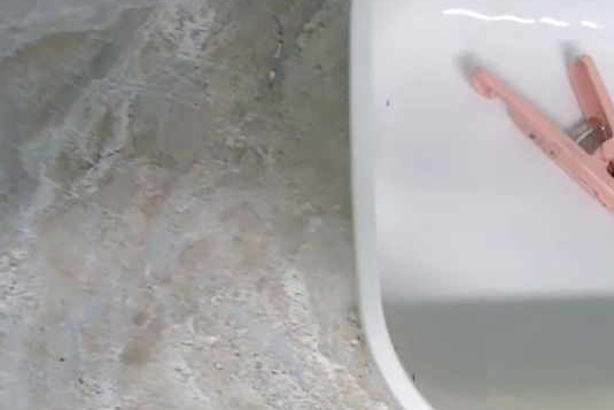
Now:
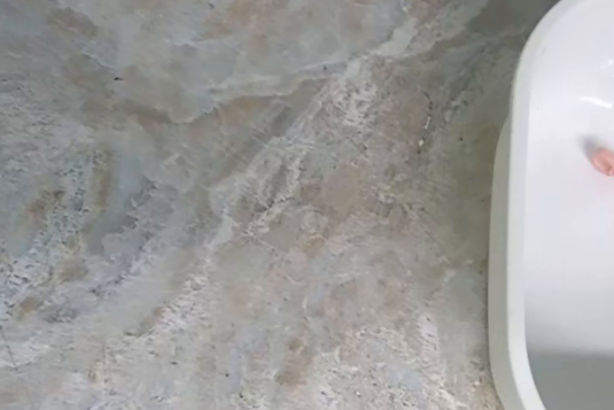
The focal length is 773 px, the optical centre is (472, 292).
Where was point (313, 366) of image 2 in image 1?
[164, 341]
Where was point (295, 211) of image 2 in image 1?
[127, 165]
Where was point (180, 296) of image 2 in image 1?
out of view
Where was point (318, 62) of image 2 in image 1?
out of view
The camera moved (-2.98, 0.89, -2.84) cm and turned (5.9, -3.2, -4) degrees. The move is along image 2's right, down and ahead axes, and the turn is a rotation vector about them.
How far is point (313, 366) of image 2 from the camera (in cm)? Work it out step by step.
Match in image 1: (164, 341)
Lens distortion: small
Corrected for the turn = (164, 341) rotated by (-5.9, 3.2, 4) degrees = (205, 400)
Disparity in x = 205 - 313 = -108 px
Pixels from centre = 205 - 472 = -267 px
Depth = (focal length * move right - pixels from centre * move ahead) / disparity = (773 * (-2.98) - (-267) * (-2.84)) / (-108) = (-2303.54 - 758.28) / (-108) = -3061.82 / (-108) = 28.4 cm
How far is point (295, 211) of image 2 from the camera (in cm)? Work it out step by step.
Match in image 1: (127, 165)
Lens distortion: small, but non-square pixels can throw off triangulation
Estimated depth ~ 28.9 cm
